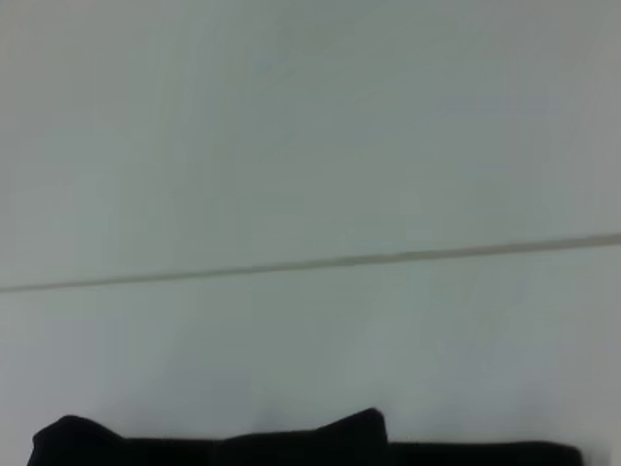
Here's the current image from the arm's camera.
**Question:** Figure out whether the surface at column 8, row 402 or the surface at column 452, row 208 is nearer the camera.
A) the surface at column 452, row 208
B) the surface at column 8, row 402
**Answer:** A

**Question:** How far away from the viewer does the surface at column 258, row 407 sit?
A) 16 inches
B) 8 inches
C) 34 inches
**Answer:** A

**Question:** Depth estimate for the surface at column 558, row 116, please.
A) 29 inches
B) 17 inches
**Answer:** B

